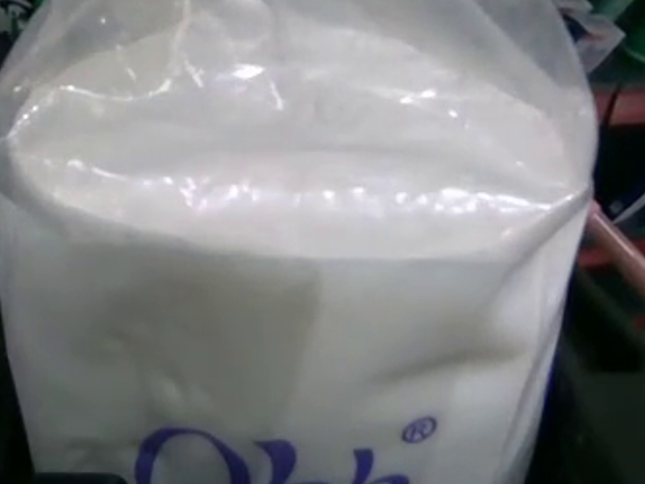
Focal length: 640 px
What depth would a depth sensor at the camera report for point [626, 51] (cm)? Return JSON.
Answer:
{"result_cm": 77.7}
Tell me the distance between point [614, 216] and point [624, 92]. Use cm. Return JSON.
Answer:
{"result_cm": 51.9}
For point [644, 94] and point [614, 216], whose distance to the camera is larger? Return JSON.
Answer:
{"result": "point [614, 216]"}
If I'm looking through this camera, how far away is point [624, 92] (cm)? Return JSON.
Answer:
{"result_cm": 73.6}
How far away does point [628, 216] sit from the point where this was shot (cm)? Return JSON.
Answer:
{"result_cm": 122.1}
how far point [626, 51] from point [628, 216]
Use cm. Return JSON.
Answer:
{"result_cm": 51.0}
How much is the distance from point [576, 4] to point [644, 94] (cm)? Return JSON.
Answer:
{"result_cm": 12.7}
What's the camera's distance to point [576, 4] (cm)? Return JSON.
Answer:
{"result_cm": 71.0}
